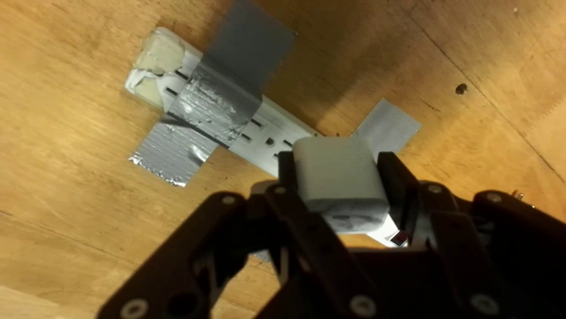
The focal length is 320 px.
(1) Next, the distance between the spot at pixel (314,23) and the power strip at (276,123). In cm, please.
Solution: about 7.6 centimetres
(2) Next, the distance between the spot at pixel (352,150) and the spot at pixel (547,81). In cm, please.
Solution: about 22.9 centimetres
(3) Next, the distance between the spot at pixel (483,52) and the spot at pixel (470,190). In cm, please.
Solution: about 13.2 centimetres
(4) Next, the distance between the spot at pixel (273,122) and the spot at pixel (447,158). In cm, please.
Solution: about 17.3 centimetres
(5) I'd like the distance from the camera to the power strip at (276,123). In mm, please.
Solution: about 229 millimetres
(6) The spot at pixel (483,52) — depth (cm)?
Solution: about 25.6 centimetres
